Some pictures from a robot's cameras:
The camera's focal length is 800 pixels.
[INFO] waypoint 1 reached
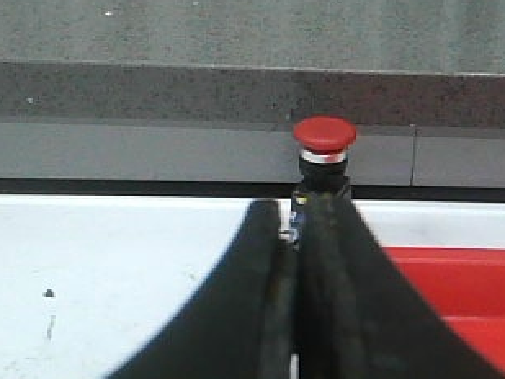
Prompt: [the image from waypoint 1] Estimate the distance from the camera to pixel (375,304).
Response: Measured from the camera, pixel (375,304) is 8.8 cm away.

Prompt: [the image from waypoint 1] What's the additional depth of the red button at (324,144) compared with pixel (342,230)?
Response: Taking pixel (342,230) as the reference, the red button at (324,144) is farther away by 35.8 cm.

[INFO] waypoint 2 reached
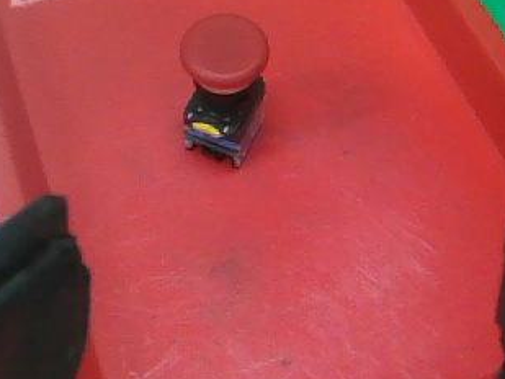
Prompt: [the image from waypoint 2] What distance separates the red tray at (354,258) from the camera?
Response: The camera's distance to the red tray at (354,258) comes out to 37.6 cm.

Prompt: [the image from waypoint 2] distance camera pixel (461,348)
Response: The scene depth at pixel (461,348) is 35.8 cm.

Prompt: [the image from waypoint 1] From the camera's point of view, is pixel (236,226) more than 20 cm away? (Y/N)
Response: Y

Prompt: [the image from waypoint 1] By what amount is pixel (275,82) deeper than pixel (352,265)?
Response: Pixel (275,82) is more remote from the camera than pixel (352,265) by 42.4 cm.

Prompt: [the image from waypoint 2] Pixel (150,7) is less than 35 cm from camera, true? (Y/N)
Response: N

